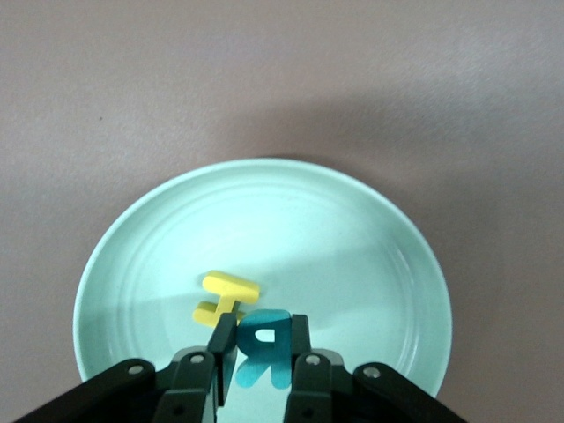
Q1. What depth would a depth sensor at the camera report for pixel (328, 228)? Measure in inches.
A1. Roughly 7.4 inches

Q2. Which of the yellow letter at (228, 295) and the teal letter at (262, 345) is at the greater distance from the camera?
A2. The yellow letter

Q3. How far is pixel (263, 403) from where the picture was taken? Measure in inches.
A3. Roughly 8.4 inches

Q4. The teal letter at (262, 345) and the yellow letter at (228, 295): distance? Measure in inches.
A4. Roughly 1.8 inches

